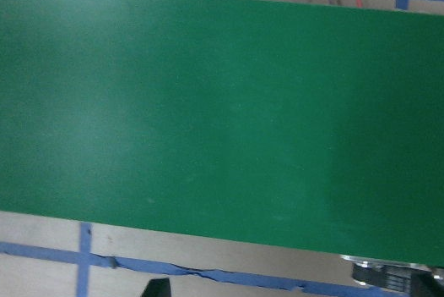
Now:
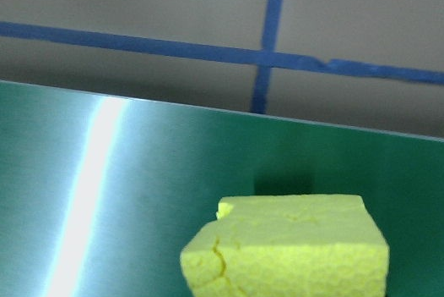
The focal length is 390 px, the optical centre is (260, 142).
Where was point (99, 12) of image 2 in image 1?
out of view
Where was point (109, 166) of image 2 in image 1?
out of view
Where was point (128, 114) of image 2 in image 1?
out of view
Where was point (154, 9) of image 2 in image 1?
out of view
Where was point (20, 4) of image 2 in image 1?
out of view
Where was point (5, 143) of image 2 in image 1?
out of view
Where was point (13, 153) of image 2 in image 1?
out of view
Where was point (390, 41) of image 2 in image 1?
out of view
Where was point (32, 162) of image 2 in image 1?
out of view
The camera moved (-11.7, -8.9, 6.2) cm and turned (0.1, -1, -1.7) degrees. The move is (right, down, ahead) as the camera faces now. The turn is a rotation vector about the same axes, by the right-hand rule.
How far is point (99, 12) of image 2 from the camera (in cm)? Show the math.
Same point in image 1: out of view, so can't triangulate
Estimated depth ≈ 26.0 cm
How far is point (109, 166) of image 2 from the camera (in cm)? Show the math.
Same point in image 1: out of view, so can't triangulate
Estimated depth ≈ 19.3 cm
